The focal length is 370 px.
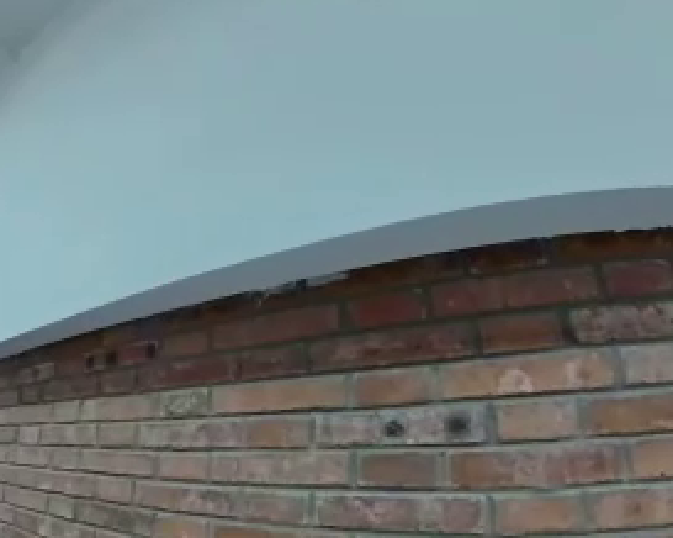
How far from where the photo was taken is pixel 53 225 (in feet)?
2.106

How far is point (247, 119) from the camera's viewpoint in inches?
22.08

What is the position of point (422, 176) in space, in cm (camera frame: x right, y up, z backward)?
(9.6, 10.3, -44.8)

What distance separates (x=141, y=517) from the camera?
18.42 inches

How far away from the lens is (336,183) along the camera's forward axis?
47.3 cm

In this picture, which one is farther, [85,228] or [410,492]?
[85,228]

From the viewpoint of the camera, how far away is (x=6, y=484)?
562 mm

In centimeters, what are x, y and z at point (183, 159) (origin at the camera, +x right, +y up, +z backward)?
(-22.7, 18.5, -57.3)

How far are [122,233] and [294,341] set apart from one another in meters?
0.336

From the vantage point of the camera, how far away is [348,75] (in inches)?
21.17

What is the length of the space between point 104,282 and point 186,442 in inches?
11.96

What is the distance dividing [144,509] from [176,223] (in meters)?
0.489

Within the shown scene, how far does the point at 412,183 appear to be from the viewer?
447mm

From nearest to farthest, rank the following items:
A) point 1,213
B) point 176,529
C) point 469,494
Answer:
point 469,494 → point 176,529 → point 1,213

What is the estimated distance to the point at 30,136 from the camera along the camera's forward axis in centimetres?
85.8

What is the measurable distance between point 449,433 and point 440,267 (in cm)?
21.8

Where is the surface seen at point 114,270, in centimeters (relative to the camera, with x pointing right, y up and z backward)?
(-34.6, 1.7, -53.2)

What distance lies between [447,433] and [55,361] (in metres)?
0.821

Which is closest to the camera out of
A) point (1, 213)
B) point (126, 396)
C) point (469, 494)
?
point (469, 494)

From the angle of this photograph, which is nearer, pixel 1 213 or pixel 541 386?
pixel 541 386

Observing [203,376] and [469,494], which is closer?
[469,494]

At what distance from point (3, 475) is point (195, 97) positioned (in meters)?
1.007

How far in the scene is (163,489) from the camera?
484 millimetres
